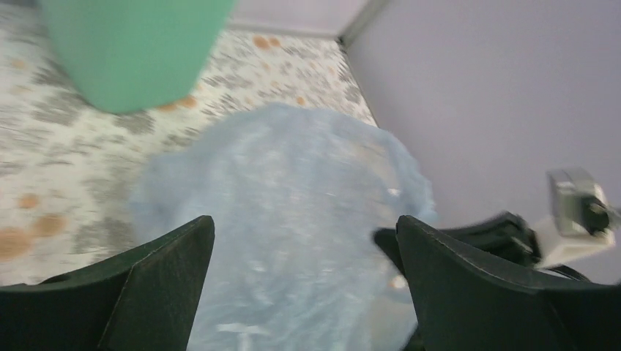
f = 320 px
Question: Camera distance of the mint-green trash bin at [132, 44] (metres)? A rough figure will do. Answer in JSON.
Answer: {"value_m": 0.36}

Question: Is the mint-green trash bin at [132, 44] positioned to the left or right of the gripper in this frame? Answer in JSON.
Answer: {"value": "left"}

